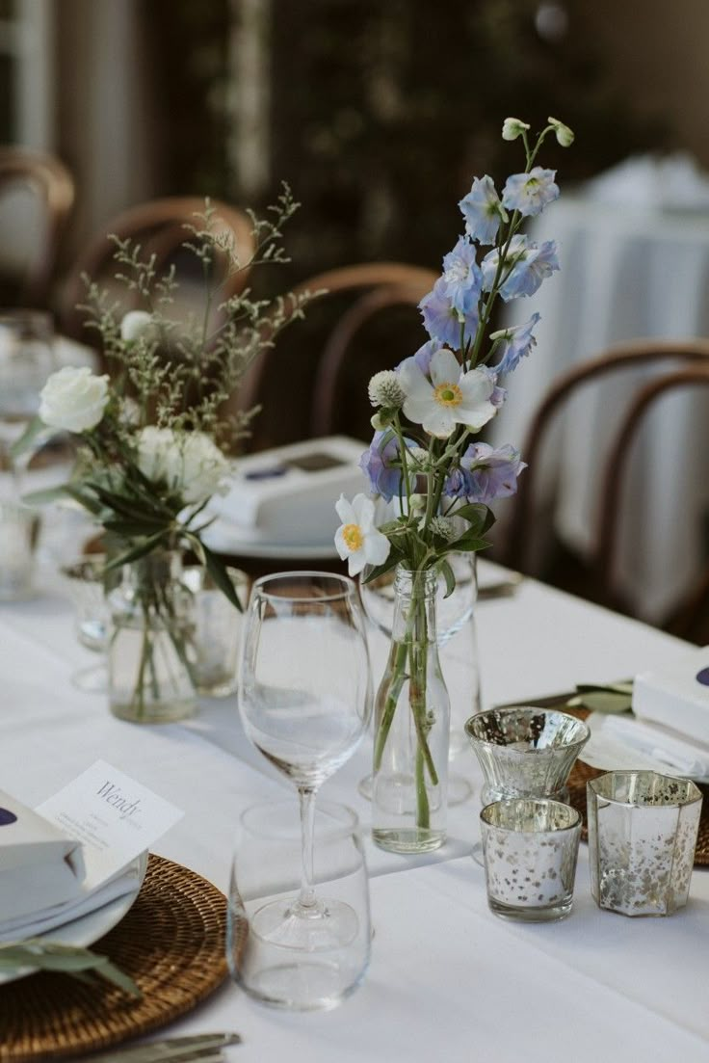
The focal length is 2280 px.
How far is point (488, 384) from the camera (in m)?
1.415
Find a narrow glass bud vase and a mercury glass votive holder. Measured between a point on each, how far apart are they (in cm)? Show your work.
Narrow glass bud vase: pixel (410, 725), depth ≈ 150.7 cm
Mercury glass votive holder: pixel (643, 841), depth ≈ 139.5 cm
Difference in the image plane ≈ 15.2 cm
Depth difference = 150.7 - 139.5 = 11.2 cm
Distance = √(difference in the image plane² + depth difference²) = √(15.2² + 11.2²) = 18.9 cm
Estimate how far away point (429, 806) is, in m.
1.512
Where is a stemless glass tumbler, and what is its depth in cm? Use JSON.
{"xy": [276, 890], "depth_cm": 131.7}
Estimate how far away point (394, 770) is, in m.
1.511
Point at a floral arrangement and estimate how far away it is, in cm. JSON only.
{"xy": [452, 421], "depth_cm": 142.3}
